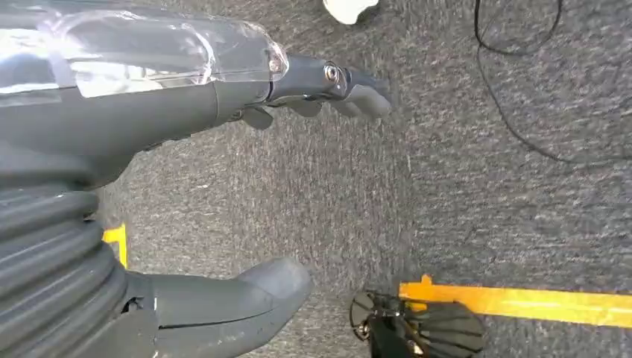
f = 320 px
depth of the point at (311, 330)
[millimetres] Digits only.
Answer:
572
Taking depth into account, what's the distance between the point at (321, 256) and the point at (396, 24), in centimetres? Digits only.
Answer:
38.5
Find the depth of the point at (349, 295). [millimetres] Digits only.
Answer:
527
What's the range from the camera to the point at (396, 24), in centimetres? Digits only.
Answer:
47.0
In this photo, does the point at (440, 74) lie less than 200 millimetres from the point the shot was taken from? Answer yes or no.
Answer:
no
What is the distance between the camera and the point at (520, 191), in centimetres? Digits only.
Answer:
39.5
